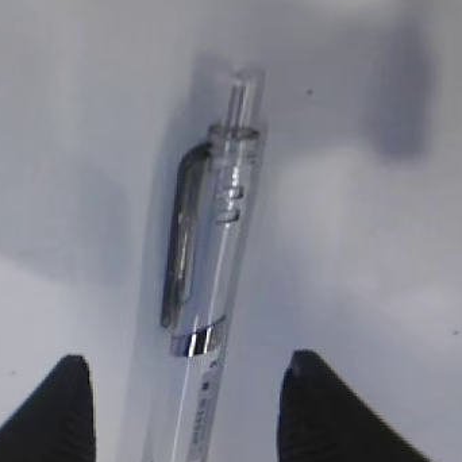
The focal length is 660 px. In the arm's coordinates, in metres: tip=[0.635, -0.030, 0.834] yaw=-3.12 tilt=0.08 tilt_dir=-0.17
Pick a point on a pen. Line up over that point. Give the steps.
Pen: at (216, 178)
Where the gripper would land: (189, 297)
Error right in the picture ~ 0.006 m
Error up in the picture ~ 0.027 m
Picture right, in the arm's axes = (cos(yaw), sin(yaw)) = (cos(-3.12), sin(-3.12)) = (-1.000, -0.022)
Picture up, in the arm's axes = (-sin(yaw), cos(yaw)) = (0.022, -1.000)
Move = error right * picture right + error up * picture up = 0.006 * (-1.000, -0.022) + 0.027 * (0.022, -1.000) = (-0.005, -0.027) m
Target = tip + move = (0.635, -0.030) + (-0.005, -0.027) = (0.630, -0.057) m
Distance to move = sqrt((-0.005)**2 + (-0.027)**2) = 0.027 m
Lined up before the move (within 0.02 m)? 0.027 >= 0.02, so no
